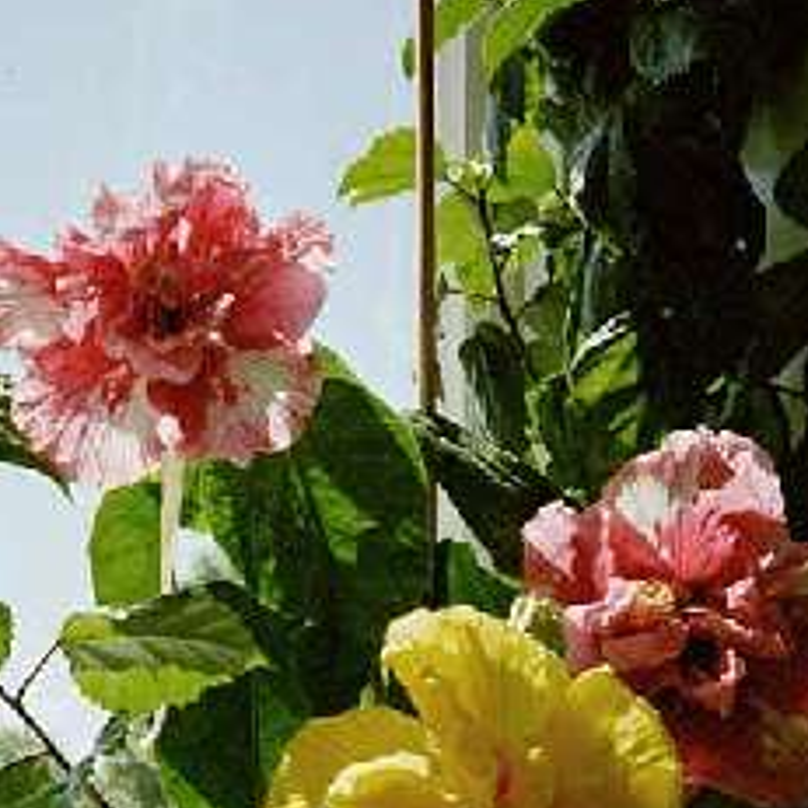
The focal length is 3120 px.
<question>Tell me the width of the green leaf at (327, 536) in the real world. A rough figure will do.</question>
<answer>Around 87 millimetres</answer>
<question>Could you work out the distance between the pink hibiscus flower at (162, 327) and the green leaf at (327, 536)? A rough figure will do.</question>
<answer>Around 137 millimetres</answer>
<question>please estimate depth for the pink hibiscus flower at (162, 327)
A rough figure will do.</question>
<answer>Around 1011 millimetres</answer>
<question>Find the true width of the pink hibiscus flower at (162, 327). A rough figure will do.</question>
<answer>Around 102 millimetres</answer>
